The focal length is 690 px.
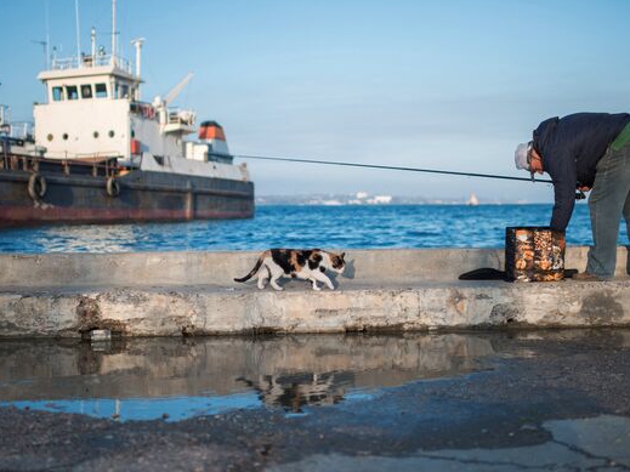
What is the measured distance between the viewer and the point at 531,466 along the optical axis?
236cm

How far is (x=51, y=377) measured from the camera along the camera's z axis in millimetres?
3864

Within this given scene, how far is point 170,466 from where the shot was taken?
7.66 feet

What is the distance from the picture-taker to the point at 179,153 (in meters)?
36.2

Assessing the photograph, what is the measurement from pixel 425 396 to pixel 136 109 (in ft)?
101

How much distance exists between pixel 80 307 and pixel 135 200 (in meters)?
25.4

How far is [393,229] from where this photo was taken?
107 ft

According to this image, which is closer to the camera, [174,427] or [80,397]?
[174,427]

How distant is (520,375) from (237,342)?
199 cm

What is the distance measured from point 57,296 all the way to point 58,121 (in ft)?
93.2

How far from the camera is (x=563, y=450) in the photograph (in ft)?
8.27

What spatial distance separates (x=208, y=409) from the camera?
3.17 m

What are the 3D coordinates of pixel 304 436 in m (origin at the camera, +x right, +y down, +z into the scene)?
(-0.04, 0.77, 2.70)

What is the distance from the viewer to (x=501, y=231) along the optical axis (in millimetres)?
31801

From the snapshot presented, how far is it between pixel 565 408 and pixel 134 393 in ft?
6.72

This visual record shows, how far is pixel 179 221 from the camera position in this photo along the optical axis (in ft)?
107

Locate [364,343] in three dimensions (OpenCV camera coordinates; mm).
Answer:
(341, 742, 4796)

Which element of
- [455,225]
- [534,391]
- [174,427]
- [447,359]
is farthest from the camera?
[455,225]

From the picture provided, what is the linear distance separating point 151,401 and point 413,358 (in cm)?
169

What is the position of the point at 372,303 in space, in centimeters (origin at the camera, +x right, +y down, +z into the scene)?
(42, 50, 516)

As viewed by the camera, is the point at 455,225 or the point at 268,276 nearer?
the point at 268,276

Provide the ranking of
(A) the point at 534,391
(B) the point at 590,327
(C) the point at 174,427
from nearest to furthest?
(C) the point at 174,427
(A) the point at 534,391
(B) the point at 590,327

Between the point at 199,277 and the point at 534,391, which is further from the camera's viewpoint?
the point at 199,277
